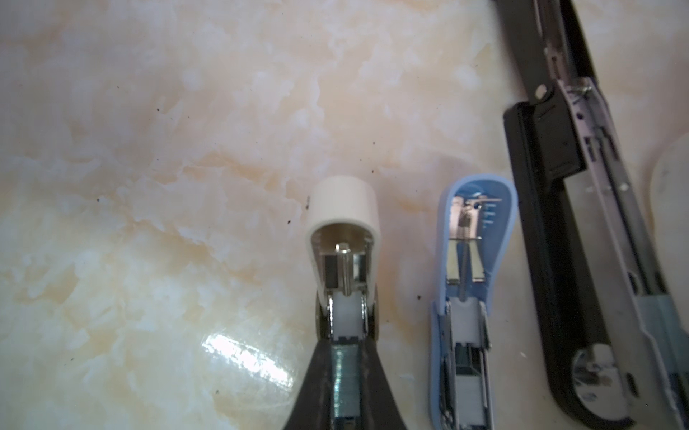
**Estimate the distance between the camera and pixel <93, 152>.**
14.9 cm.

**Going by depth from the camera, is pixel <164, 223> the nearer one relative to pixel <572, 321>?**
No.

**What's the z-distance of pixel <303, 148> from the camera?**
14.4 cm.

**Say the depth of pixel <612, 323>.**
9.9 cm.

**Verify: pixel <95, 349> has smaller depth from the camera than pixel <364, 322>.**
No.

**what is distance between pixel <93, 152> and pixel <612, 323>**
28.0 cm.

